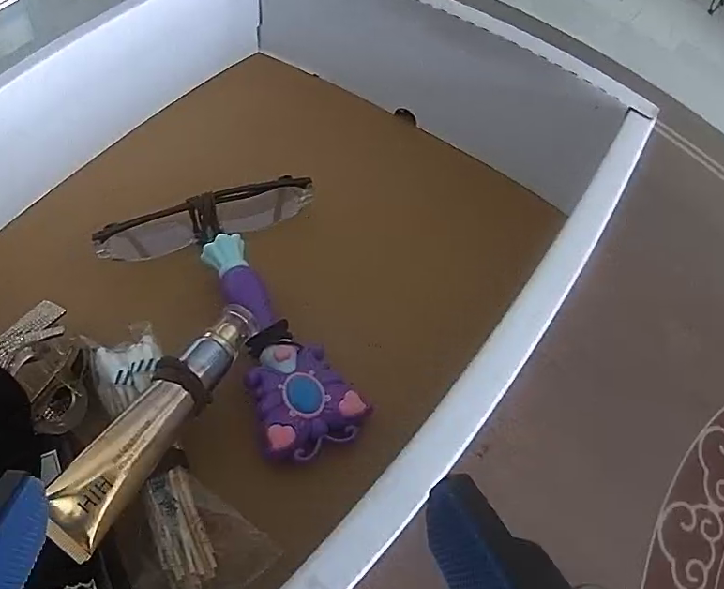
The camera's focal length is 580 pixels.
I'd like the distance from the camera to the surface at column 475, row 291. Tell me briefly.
Roughly 327 millimeters from the viewpoint.
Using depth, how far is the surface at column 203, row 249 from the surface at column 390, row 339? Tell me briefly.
It comes to 116 millimeters.
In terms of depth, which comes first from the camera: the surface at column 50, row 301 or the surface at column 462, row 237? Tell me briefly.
The surface at column 50, row 301 is the nearer one.
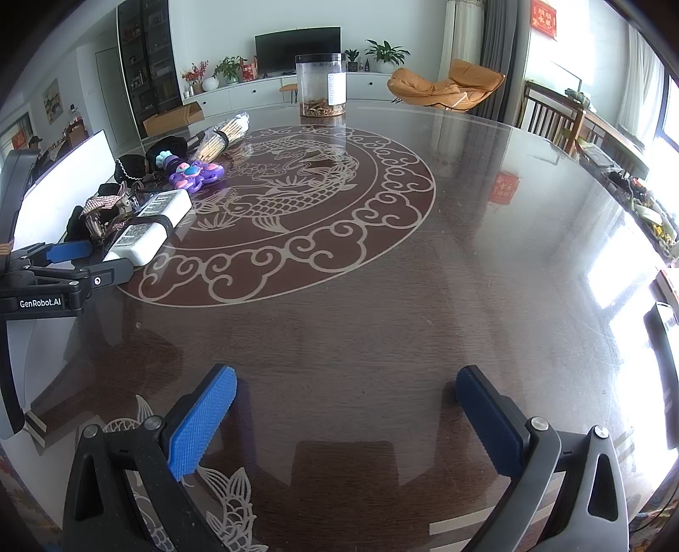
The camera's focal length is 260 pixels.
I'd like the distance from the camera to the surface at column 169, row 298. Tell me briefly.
Roughly 142 millimeters from the viewpoint.
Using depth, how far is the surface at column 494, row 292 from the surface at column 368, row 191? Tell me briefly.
It comes to 129 millimeters.
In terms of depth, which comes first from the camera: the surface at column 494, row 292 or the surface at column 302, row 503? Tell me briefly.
The surface at column 302, row 503 is the nearer one.
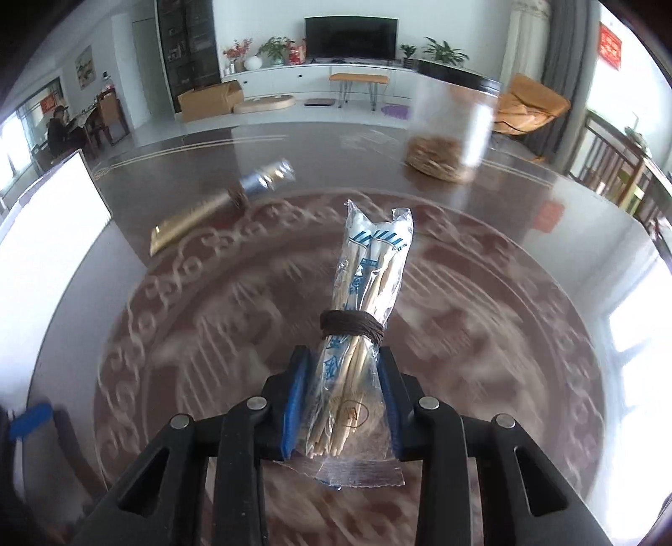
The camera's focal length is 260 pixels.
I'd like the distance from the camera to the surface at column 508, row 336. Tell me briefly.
Roughly 134 millimeters from the viewpoint.
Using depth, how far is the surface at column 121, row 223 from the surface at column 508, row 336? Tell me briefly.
It comes to 370 millimeters.
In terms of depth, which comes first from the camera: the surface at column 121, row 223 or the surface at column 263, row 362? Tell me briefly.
The surface at column 263, row 362 is the nearer one.
